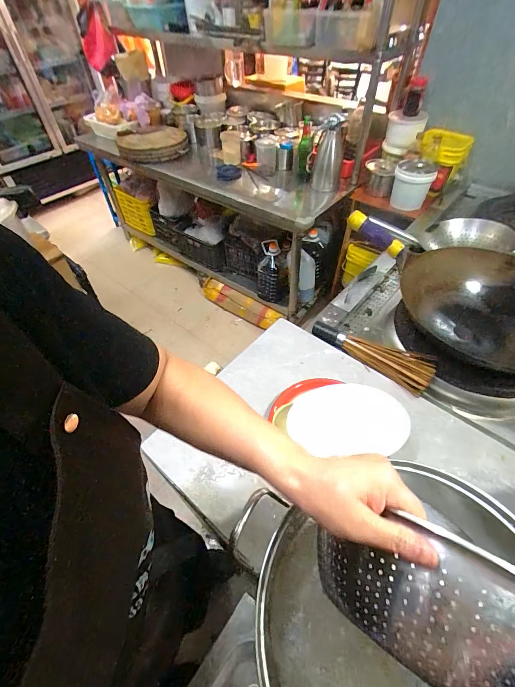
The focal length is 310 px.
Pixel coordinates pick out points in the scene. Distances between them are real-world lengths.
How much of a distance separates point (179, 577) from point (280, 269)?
143.8 centimetres

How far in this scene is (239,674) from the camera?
46.3cm

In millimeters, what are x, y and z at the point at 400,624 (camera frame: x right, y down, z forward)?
(109, 213, 237)

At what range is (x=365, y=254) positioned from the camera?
1.57m

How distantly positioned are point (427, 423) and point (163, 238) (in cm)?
189.9

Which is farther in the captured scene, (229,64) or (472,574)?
(229,64)

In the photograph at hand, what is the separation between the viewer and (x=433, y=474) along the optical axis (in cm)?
42.7

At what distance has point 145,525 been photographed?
0.964 feet

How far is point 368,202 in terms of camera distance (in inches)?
53.46

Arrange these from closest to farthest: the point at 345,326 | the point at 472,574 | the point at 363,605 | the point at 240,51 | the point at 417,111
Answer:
the point at 472,574 → the point at 363,605 → the point at 345,326 → the point at 417,111 → the point at 240,51

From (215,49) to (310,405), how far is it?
73.00 inches

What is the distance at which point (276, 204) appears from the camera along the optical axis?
1.36 meters

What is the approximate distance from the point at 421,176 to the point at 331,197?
0.34 m

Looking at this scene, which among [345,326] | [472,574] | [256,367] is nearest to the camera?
[472,574]

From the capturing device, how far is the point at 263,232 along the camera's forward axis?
1.71 meters

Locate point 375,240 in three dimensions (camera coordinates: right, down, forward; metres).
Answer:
(0.567, -0.495, 1.509)

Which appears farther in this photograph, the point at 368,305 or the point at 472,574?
the point at 368,305

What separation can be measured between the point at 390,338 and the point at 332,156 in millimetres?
868

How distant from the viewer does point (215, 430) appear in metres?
0.33

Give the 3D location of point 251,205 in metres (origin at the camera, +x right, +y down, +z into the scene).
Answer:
(-0.026, -0.576, 1.306)

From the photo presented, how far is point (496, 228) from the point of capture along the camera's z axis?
1.04 meters

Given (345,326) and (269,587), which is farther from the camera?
(345,326)

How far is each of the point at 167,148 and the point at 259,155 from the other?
1.779ft
